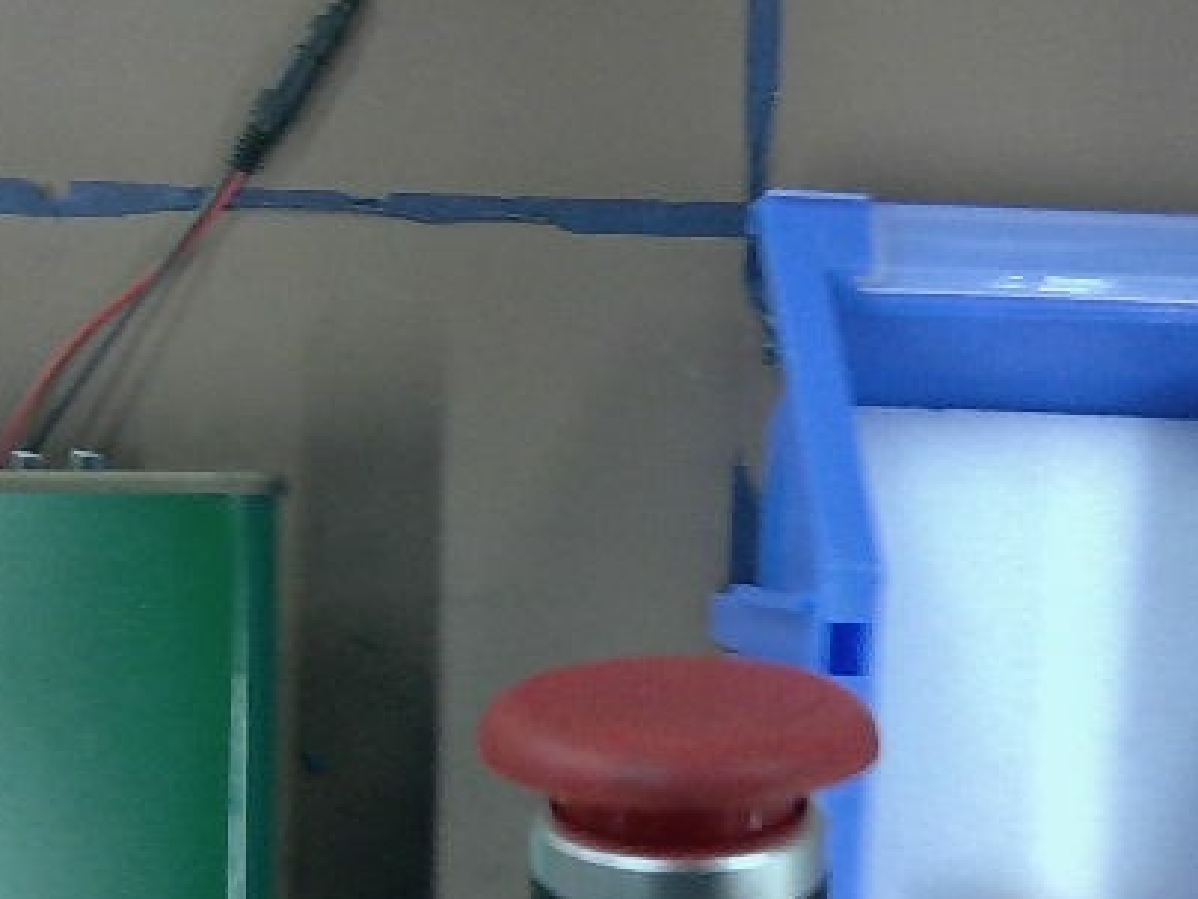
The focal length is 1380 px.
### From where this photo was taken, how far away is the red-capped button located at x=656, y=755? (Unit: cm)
13.3 cm

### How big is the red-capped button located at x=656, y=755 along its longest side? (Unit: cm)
4.0 cm

